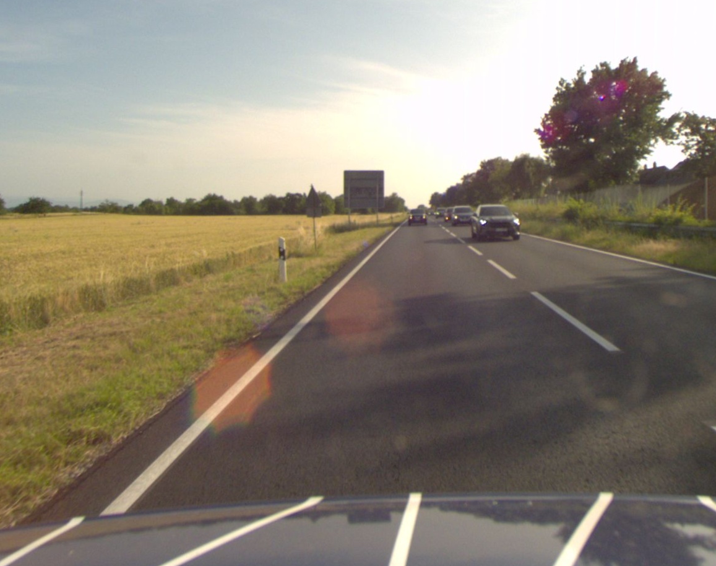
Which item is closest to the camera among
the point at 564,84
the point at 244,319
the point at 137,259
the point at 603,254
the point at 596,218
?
the point at 244,319

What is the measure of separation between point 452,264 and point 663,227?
823 centimetres

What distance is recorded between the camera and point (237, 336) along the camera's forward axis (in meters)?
7.90

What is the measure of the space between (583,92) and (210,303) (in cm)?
6366

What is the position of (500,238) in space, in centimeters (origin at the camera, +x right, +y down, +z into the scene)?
(697, -217, 2631)

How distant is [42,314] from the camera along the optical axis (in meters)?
11.0

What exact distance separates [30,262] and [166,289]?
883cm

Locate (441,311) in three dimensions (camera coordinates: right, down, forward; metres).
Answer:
(1.39, 0.42, 9.01)

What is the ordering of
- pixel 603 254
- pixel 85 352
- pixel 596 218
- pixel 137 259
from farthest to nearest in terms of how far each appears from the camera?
pixel 596 218
pixel 137 259
pixel 603 254
pixel 85 352

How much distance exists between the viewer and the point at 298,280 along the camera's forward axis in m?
13.4

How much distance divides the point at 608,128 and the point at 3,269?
200 feet

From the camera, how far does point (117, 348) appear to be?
7.65 m

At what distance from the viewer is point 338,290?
11706mm

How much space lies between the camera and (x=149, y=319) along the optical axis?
9324 millimetres

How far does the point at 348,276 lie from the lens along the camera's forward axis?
1409 cm

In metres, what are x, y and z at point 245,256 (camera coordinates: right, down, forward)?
(-4.22, -1.15, 22.71)

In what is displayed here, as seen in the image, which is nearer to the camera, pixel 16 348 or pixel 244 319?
pixel 244 319

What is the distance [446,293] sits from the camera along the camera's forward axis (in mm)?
10646

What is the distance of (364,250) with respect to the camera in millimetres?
22885

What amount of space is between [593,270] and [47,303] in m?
11.5

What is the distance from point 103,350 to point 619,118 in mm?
65716

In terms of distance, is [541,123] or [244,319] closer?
[244,319]

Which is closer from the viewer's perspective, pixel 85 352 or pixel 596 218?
pixel 85 352
